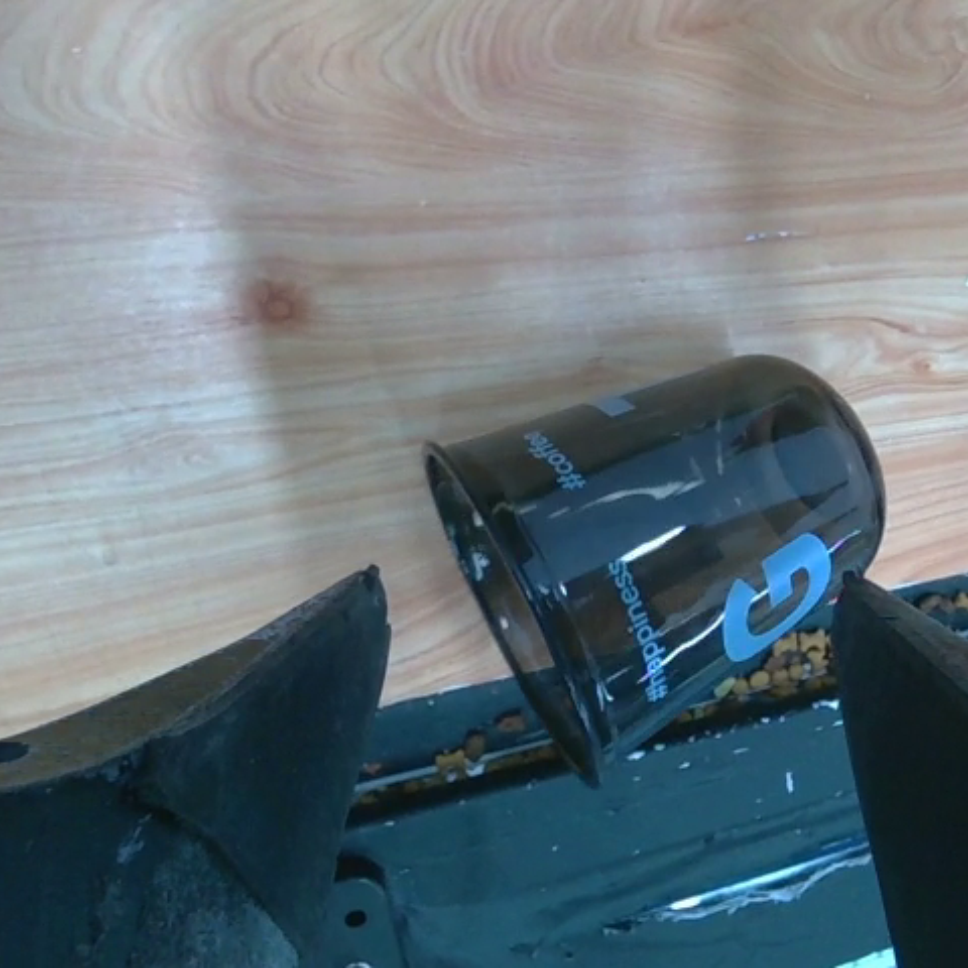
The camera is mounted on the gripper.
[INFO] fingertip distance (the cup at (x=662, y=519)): 0.03 m
